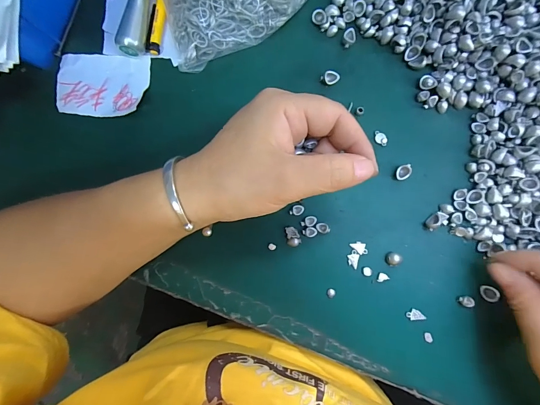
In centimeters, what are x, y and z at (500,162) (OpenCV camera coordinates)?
(17.2, -3.0, 23.8)

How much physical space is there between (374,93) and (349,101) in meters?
0.021

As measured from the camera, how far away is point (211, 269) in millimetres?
247

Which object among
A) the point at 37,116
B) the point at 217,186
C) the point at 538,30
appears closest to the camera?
the point at 217,186

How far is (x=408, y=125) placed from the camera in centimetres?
24.7

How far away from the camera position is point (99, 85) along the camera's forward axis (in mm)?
251

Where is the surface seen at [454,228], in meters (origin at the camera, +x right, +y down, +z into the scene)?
(0.139, 0.020, 0.239)

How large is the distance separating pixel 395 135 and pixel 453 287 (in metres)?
0.124

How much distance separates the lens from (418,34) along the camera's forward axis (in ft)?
0.795

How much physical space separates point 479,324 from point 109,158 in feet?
1.055

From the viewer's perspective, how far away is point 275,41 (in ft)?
0.821

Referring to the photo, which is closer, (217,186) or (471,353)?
(217,186)

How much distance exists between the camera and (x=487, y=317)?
0.793ft

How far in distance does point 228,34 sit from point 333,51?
85 millimetres

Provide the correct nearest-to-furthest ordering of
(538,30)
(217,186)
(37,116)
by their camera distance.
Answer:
(217,186) → (538,30) → (37,116)

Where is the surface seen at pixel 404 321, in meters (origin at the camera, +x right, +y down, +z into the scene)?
(0.102, 0.091, 0.240)

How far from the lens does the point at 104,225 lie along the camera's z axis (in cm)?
18.2

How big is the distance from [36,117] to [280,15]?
0.217 meters

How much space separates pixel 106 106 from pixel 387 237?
24.8 centimetres

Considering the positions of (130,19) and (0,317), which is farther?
(130,19)

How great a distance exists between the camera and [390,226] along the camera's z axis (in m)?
0.245

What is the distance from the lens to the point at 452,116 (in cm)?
24.7
